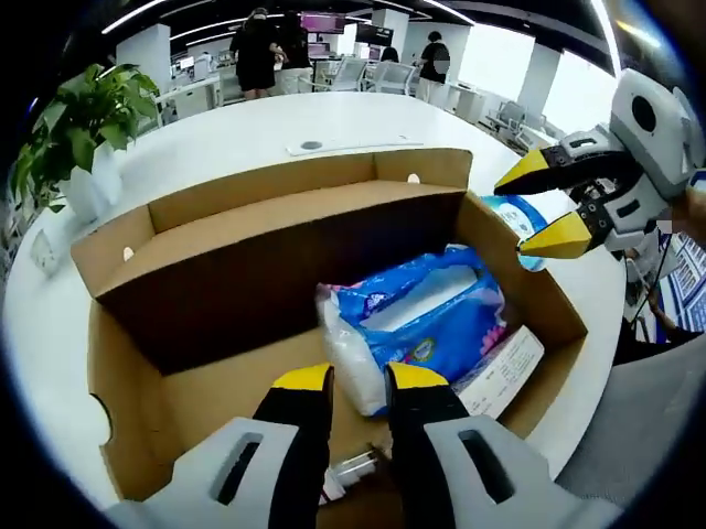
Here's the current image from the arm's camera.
1. Which is further into the scene, the point at (438, 417) or the point at (414, 271)?
the point at (414, 271)
2. Give me the depth of the point at (485, 321).
15.3 centimeters
3. How far is the point at (414, 271) from the point at (485, 321)?
6.8 centimeters
